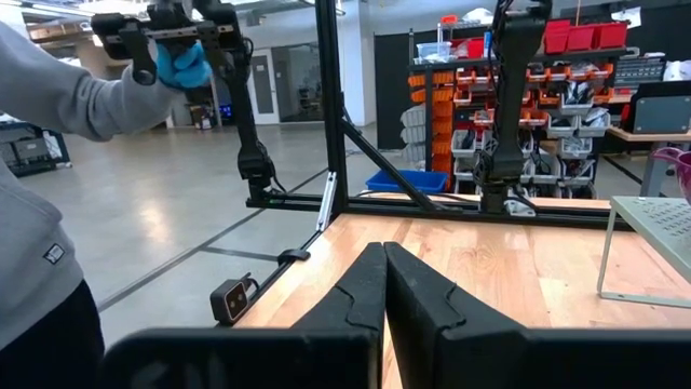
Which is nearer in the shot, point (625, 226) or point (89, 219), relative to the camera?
point (625, 226)

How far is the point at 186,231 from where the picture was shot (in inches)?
117.47

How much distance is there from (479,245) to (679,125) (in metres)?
1.972

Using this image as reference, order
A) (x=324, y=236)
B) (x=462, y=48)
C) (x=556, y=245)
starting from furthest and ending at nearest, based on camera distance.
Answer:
(x=462, y=48)
(x=324, y=236)
(x=556, y=245)

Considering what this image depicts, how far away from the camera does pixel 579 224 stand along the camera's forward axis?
0.708 metres

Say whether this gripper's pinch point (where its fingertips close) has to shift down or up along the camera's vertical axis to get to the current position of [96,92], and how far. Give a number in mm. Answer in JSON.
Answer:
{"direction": "up", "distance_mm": 181}

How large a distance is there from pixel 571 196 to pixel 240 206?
284.1 cm

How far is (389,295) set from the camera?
86 mm

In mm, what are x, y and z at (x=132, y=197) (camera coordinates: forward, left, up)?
(4015, 2510, -14)

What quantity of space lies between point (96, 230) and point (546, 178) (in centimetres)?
370.0

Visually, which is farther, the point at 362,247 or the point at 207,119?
the point at 207,119

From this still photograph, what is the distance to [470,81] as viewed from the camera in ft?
7.243

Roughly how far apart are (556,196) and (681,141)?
0.648 metres

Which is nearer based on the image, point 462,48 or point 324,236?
point 324,236

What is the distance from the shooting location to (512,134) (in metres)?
0.692

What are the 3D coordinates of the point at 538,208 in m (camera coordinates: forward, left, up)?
(0.777, -0.429, -0.027)

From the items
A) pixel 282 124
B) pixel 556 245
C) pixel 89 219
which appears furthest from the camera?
pixel 282 124

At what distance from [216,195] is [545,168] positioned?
3.234 m

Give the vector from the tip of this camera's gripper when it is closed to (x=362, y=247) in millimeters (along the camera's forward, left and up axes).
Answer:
(594, -19, -86)

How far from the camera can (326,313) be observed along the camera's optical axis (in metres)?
0.062

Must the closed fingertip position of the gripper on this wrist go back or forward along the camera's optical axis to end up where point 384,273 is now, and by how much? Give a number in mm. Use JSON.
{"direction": "back", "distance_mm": 27}

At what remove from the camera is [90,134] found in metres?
0.559

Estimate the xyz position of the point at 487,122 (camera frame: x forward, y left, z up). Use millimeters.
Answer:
(2248, -908, 476)

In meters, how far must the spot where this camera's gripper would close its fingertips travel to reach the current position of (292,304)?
0.466

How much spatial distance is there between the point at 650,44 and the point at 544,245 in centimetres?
435.1

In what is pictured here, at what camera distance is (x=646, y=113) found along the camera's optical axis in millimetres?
1879

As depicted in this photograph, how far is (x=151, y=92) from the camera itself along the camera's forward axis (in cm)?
52.4
